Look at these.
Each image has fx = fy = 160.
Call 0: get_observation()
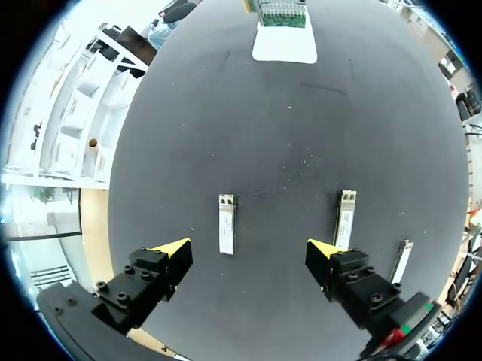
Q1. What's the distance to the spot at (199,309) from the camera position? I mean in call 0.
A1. 149 mm

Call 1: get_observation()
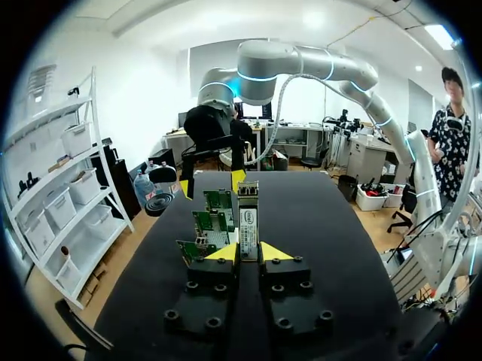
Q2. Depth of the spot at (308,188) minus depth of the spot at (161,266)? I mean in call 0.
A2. 71 mm

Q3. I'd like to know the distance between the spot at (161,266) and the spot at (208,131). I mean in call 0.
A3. 137 mm

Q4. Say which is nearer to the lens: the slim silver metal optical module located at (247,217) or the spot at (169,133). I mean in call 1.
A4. the slim silver metal optical module located at (247,217)

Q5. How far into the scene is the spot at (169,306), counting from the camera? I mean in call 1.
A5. 223 mm

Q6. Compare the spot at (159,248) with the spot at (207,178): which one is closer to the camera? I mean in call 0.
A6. the spot at (159,248)

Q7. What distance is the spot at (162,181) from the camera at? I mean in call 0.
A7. 170 mm

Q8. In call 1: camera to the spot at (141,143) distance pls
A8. 2039 mm

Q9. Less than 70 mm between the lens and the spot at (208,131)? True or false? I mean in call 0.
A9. false

